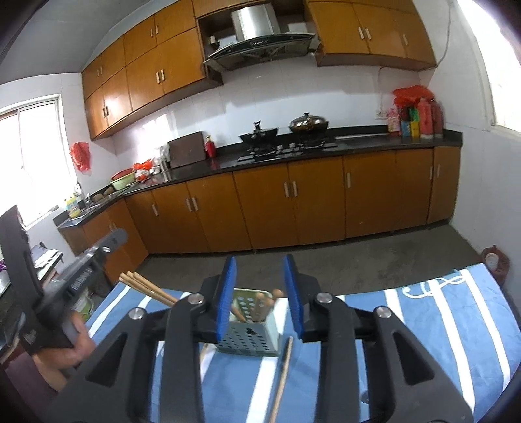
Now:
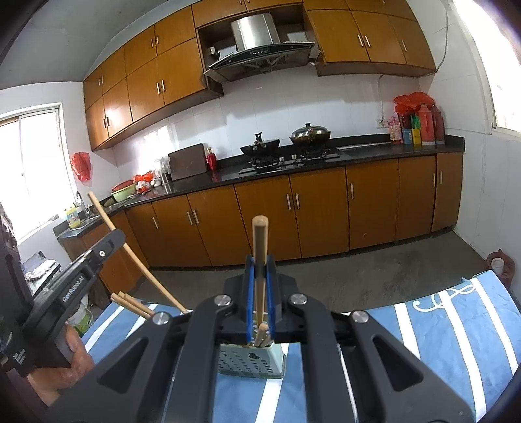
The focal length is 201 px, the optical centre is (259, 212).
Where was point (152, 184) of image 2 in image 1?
[151, 172]
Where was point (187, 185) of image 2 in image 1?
[186, 172]
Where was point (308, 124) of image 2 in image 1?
[306, 114]
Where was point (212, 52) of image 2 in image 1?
[212, 42]
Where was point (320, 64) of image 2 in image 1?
[319, 55]
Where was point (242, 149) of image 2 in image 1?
[241, 137]
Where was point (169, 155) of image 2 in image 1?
[169, 143]
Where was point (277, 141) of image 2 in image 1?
[276, 129]
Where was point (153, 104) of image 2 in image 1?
[153, 93]
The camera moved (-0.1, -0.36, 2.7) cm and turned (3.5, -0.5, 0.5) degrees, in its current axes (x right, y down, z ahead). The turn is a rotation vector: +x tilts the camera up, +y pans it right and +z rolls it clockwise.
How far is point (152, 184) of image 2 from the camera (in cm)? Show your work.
Match in image 1: (151, 172)
Lens distortion: too large to triangulate
Depth by eye: about 197.1 cm
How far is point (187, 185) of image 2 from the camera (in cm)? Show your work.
Match in image 1: (186, 172)
Lens distortion: small
With the camera's turn undone = (186, 172) rotated by (-3.5, 0.5, -0.5) degrees = (188, 185)
Disparity in x = 188 - 187 = 1 px, too small to triangulate
Depth by eye: about 157.4 cm
